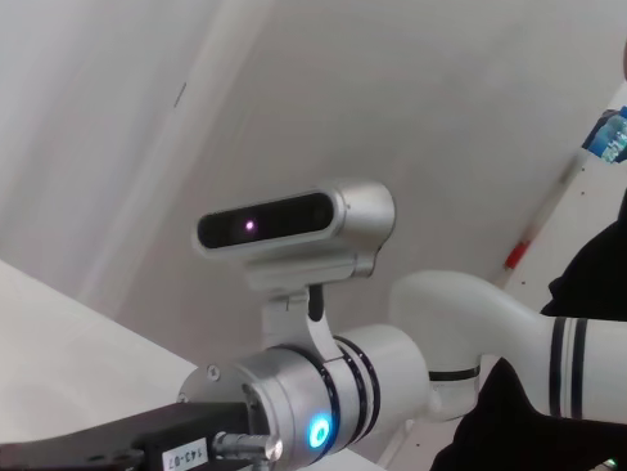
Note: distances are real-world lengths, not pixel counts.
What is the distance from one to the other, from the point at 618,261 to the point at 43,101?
680 millimetres

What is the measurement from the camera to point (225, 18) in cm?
126.0

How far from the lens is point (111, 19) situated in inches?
33.07

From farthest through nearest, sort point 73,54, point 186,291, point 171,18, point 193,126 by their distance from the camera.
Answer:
1. point 186,291
2. point 193,126
3. point 171,18
4. point 73,54

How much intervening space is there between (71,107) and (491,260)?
1.112 metres

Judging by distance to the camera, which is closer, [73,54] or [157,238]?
[73,54]

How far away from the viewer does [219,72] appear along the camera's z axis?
1.408m

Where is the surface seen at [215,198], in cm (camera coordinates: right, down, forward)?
(-20.3, -7.6, 163.5)

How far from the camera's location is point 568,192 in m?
1.716

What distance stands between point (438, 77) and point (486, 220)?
335mm

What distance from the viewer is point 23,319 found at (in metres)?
0.700

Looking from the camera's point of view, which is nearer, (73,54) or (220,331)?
(73,54)

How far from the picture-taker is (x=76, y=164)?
3.232 ft

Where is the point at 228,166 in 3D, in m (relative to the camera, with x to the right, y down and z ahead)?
(-0.174, -0.141, 1.614)

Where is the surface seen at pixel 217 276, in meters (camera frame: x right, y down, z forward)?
(-0.205, 0.087, 1.683)

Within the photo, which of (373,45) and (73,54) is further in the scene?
(373,45)

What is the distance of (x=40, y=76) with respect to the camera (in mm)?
758

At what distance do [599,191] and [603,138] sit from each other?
0.401ft

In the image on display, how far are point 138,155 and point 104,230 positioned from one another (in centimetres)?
14.2

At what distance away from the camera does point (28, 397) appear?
0.611 metres

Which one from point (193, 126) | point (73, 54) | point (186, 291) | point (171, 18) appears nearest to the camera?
point (73, 54)

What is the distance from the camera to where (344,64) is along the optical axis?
5.115 ft

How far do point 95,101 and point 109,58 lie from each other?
60 millimetres
